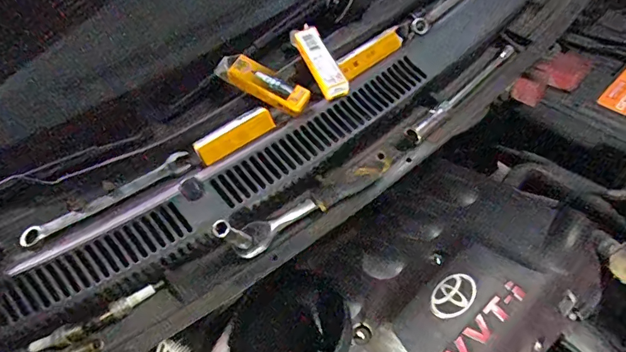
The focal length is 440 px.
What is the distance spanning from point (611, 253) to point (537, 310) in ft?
0.509

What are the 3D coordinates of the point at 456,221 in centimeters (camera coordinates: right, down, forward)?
(19.9, 6.3, 61.0)

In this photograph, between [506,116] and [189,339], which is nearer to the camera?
[189,339]

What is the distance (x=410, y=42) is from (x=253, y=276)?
0.333 meters

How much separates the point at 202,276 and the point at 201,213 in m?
0.065

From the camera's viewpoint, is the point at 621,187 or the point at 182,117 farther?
the point at 621,187

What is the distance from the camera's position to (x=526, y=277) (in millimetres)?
536

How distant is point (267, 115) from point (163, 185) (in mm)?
129

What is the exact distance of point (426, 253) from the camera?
587mm

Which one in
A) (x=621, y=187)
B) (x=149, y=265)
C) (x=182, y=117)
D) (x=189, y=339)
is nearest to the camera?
(x=149, y=265)

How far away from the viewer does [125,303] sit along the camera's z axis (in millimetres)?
423

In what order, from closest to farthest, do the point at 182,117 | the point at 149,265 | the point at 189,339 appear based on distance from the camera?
the point at 149,265, the point at 182,117, the point at 189,339

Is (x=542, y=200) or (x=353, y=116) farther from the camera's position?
(x=542, y=200)

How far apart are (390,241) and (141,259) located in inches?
13.03

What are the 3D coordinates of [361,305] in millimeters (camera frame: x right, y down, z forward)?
(61, 162, 551)

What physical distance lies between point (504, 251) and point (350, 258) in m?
0.199

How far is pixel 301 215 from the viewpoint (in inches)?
17.54

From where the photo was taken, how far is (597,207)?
2.046 feet

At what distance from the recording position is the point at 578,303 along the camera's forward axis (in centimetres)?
54.5

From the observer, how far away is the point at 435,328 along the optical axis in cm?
50.5

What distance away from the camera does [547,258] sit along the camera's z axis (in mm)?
556

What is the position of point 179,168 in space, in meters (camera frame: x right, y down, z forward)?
(-0.143, -0.008, 0.473)

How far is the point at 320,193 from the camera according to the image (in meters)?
0.451
